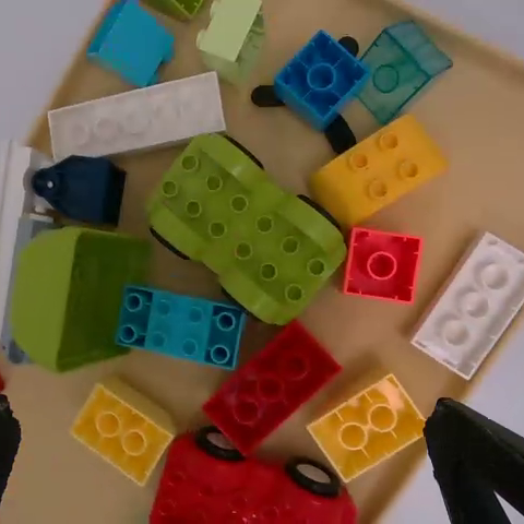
What advance is still needed to bring the fingertips level with the tan tray at (490,117), in cm?
Answer:
Roughly 15.3 centimeters.
Determine how far the end effector tips are from the red block at (292,368). Measure in cm.
Answer:
Roughly 11.7 centimeters.
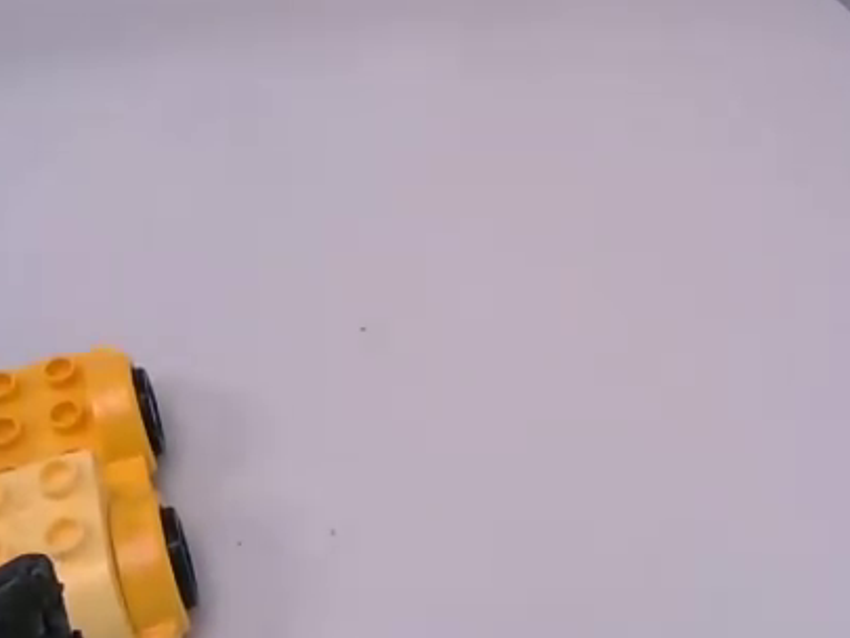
What advance is still needed to bring the fingertips level with the paler yellow block at (9,475), in cm?
Answer:
Roughly 8.7 centimeters.
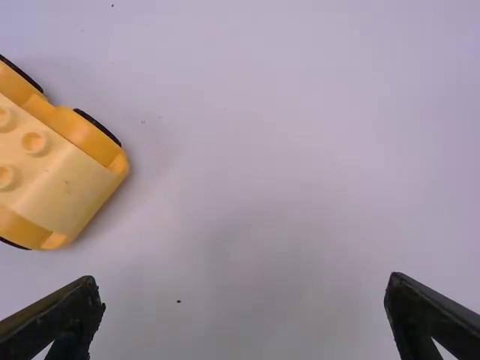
What advance is still needed to bring the fingertips level with the yellow car, in cm?
Answer:
Roughly 3.6 centimeters.
